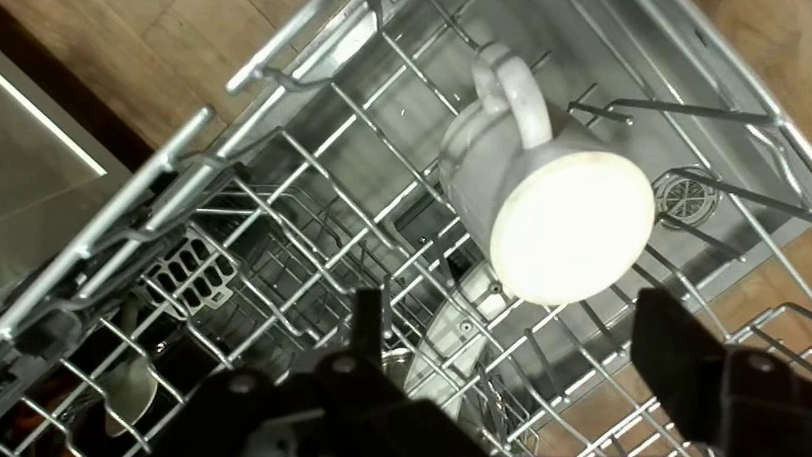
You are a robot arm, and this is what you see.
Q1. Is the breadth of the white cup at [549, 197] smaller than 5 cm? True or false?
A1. False.

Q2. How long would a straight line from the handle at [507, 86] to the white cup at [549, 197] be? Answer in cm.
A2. 5.2

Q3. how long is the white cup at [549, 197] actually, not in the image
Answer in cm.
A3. 12.1

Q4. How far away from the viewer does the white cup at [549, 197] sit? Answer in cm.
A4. 27.9

